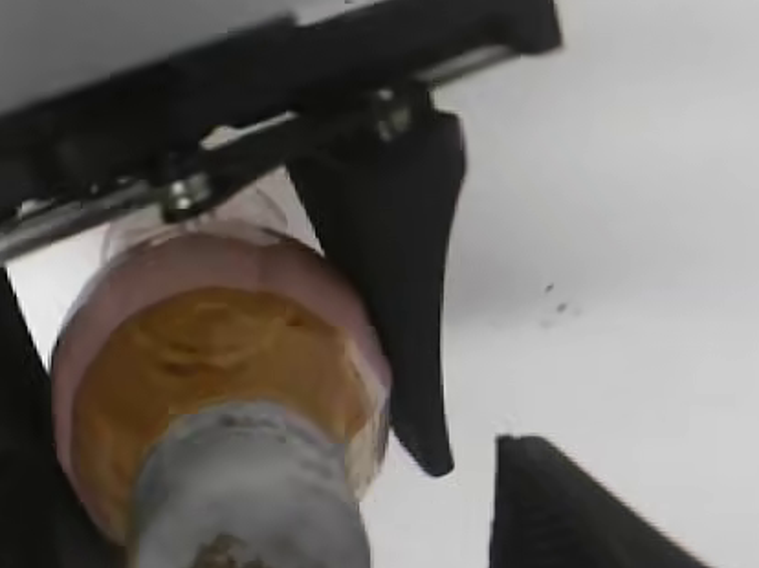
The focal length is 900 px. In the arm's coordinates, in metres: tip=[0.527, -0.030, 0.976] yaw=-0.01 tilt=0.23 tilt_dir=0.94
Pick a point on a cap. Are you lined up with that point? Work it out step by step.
Cap: at (250, 548)
Spot straight below the gripper: (281, 510)
Error right in the image ≈ -0.007 m
Error up in the image ≈ 0.011 m (measured in the arm's xy plane; from this camera angle, the point appears below the landing spot)
Image right, in the arm's axes = (cos(yaw), sin(yaw)) = (cos(-0.01), sin(-0.01)) = (1.000, -0.010)
Image up, in the arm's axes = (-sin(yaw), cos(yaw)) = (0.010, 1.000)
Move = error right × image right + error up × image up = -0.007 × (1.000, -0.010) + 0.011 × (0.010, 1.000) = (-0.007, 0.011) m
Goal = tip + move = (0.527, -0.030) + (-0.007, 0.011) = (0.520, -0.019) m
Length of the move = √((-0.007)² + 0.011²) = 0.013 m
Lined up (within 0.02 m)? 0.013 < 0.02, so yes
